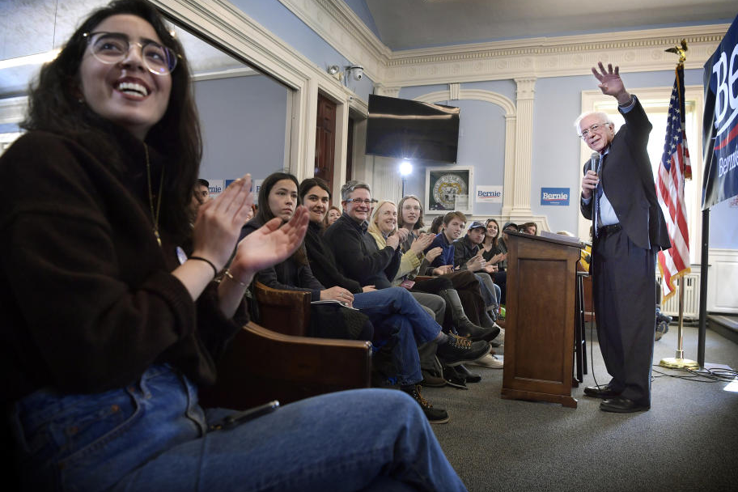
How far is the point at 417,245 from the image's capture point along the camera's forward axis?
3.02 metres

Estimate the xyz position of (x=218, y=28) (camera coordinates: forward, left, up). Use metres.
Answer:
(3.69, 1.17, 1.68)

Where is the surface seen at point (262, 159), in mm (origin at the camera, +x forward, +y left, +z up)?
(5567, 1240, 1004)

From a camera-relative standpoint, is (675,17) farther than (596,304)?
Yes

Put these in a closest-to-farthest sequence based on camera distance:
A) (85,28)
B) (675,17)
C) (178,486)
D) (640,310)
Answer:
1. (178,486)
2. (85,28)
3. (640,310)
4. (675,17)

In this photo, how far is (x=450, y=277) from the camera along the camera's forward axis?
3.33m

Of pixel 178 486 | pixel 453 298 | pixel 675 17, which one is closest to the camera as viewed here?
pixel 178 486

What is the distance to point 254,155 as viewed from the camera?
18.5 feet

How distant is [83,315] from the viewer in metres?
0.55

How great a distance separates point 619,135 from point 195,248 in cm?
233

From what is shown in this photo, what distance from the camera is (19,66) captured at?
2.60 m

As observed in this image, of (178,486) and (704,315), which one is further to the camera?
(704,315)

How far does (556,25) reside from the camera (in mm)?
6362

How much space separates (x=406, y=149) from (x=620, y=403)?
4.81 metres

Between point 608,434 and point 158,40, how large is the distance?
2122mm

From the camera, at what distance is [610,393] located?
2531mm

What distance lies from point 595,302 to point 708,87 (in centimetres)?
186

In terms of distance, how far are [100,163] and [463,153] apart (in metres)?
6.55

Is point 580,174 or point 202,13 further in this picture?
point 580,174

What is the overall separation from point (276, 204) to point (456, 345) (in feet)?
4.00

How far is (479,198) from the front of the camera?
6752 mm

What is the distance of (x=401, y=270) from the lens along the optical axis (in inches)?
119

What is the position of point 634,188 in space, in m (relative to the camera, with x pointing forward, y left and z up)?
(2.36, -1.30, 0.28)
